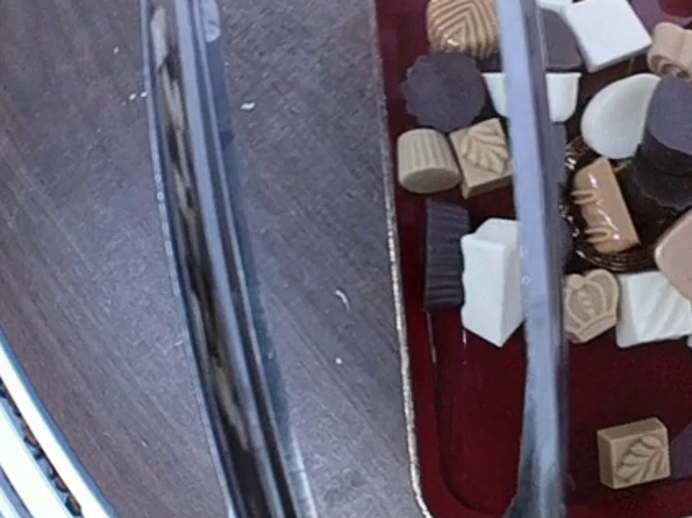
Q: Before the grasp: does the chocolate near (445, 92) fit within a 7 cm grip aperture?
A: Yes
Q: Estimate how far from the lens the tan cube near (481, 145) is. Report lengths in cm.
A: The camera is 18.7 cm from the tan cube near (481, 145).
